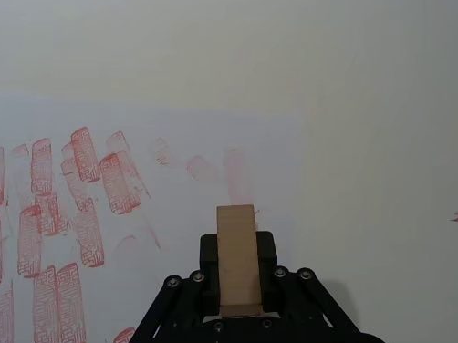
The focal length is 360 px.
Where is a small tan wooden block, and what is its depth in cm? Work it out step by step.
Position in the image: (241, 299)
Edge pixels: (218, 261), (257, 260)
Span in pixels = √((257 − 218)² + (261 − 260)²) = 39 px
True span ≈ 1.7 cm
Depth = focal length × true span ÷ span in pixels = 360 × 1.7 ÷ 39 = 15.7 cm
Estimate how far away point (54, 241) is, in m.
0.198
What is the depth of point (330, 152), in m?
0.213
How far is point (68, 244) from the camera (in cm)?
19.6
